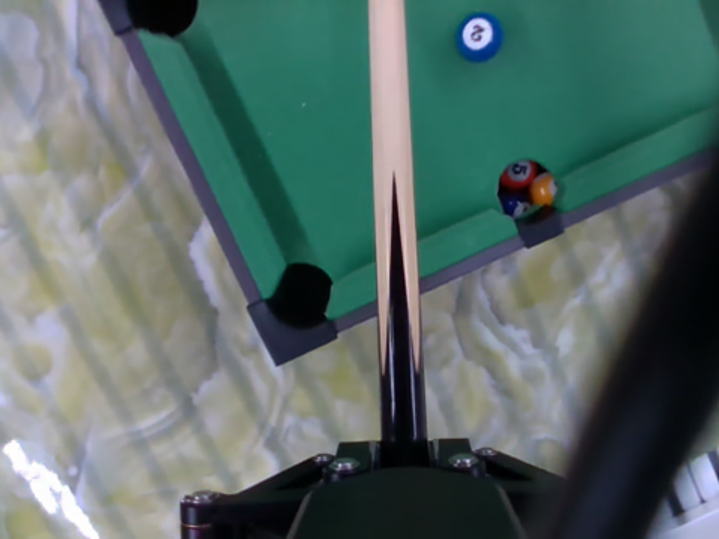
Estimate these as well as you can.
<question>Find the depth of point column 226, row 187.</question>
<answer>approximately 37.4 cm</answer>
<question>how far point column 641, row 95 from point column 226, row 187</question>
<answer>approximately 24.1 cm</answer>
<question>Check whether point column 77, row 225 lies at a greater depth than point column 641, row 95. True or false?</question>
<answer>true</answer>
<question>I need to know which of point column 522, row 437 and point column 207, row 139 is farther from the camera.</question>
<answer>point column 522, row 437</answer>
<question>Point column 77, row 225 to point column 261, row 66, how far?</question>
<answer>approximately 16.6 cm</answer>
<question>Give me the direct distance from point column 522, row 437 to point column 501, row 196.</question>
<answer>approximately 17.6 cm</answer>
